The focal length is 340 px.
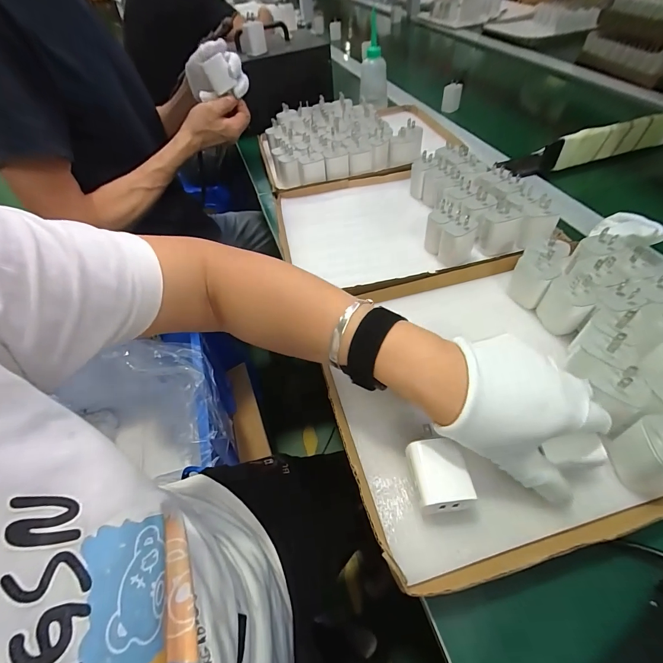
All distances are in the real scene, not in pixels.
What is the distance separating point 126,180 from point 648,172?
0.94m

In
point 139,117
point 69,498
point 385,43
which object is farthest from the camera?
point 385,43

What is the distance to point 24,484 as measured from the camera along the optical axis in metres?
0.16

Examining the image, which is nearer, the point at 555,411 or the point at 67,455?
the point at 67,455

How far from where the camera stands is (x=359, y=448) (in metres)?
0.30

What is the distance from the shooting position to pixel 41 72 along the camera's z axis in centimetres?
45.3

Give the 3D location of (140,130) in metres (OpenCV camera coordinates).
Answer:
(-0.351, -0.370, 0.636)

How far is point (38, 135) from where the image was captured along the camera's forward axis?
0.44m

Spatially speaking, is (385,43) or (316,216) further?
(385,43)

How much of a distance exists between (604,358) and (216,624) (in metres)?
0.36

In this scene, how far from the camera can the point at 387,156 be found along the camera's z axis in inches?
23.36

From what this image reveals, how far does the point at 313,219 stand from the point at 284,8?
129.4 cm

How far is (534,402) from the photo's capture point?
0.22 m

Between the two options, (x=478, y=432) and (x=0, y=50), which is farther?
(x=0, y=50)

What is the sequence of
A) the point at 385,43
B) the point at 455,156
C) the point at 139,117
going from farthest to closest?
1. the point at 385,43
2. the point at 139,117
3. the point at 455,156

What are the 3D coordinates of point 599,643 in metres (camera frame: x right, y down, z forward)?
(0.168, 0.195, 0.216)

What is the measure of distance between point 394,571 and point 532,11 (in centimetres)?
177.8

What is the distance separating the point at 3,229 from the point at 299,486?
54.0 centimetres

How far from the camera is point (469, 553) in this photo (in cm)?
24.0

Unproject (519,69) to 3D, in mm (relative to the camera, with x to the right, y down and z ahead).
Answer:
(733, -1020, 1344)

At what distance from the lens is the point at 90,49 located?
20.42 inches

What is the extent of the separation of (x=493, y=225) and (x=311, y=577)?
0.59 meters

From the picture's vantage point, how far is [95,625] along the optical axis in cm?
16.5
